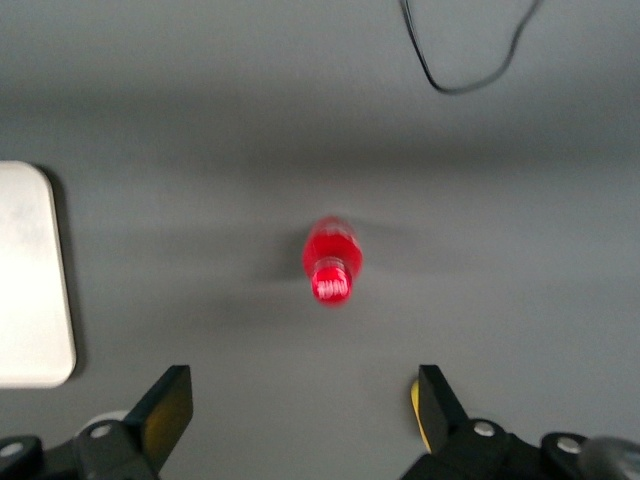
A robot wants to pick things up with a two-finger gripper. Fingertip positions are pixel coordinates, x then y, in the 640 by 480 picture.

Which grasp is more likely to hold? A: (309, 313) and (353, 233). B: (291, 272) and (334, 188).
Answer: A

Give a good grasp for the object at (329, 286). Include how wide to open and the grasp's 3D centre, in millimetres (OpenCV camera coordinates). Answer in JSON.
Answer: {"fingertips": [[298, 268], [365, 268]], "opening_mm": 49, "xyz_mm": [5, 21, 285]}

